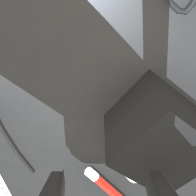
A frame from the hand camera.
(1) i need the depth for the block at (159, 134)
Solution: 131 mm.
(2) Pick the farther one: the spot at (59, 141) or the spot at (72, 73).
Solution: The spot at (59, 141).
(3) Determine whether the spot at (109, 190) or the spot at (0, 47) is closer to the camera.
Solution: The spot at (0, 47).
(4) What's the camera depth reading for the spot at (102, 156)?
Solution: 221 mm.
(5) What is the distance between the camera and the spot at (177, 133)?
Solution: 130 mm.
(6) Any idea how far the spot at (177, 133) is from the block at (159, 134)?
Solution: 11 mm.
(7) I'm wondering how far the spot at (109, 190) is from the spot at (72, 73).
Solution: 140 mm.
